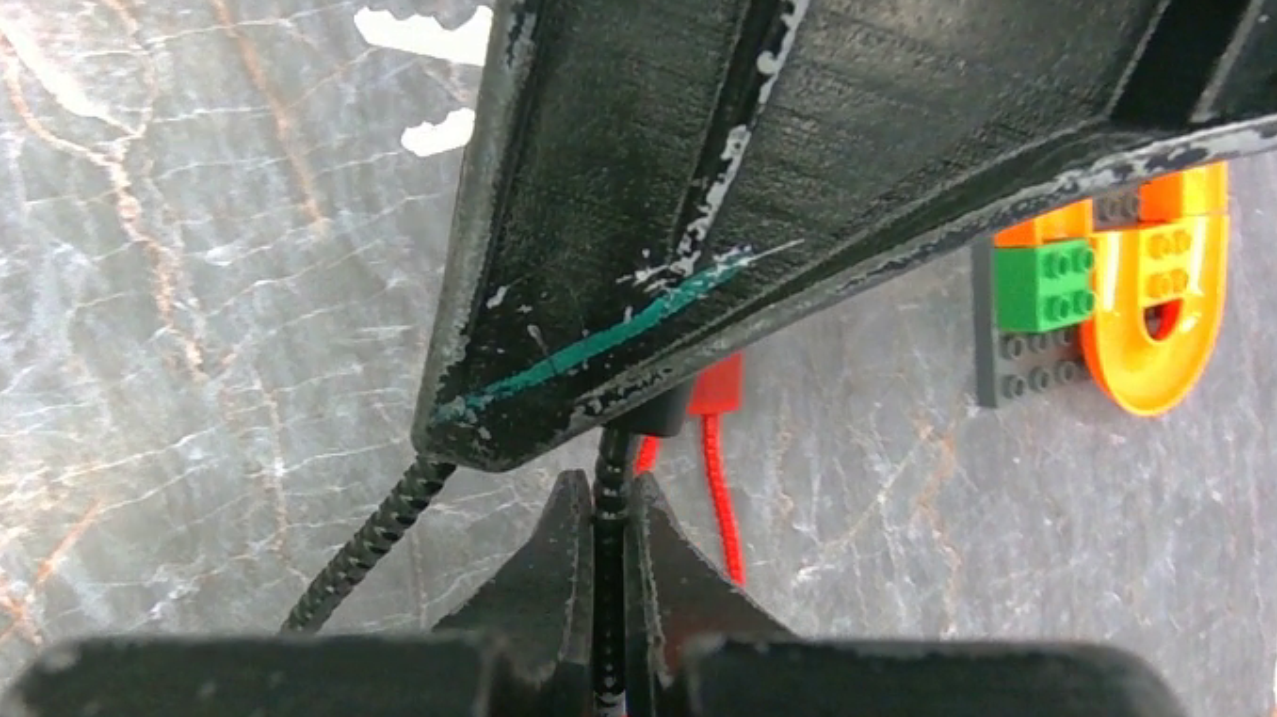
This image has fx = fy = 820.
Operator: Camera-to-green brick @ 1044,273 range in centimetres?
Robot: Looks like 29.7 cm.
Operator: How much jaw opening does the green brick @ 1044,273 require in centimetres?
Robot: Just about 3.6 cm.
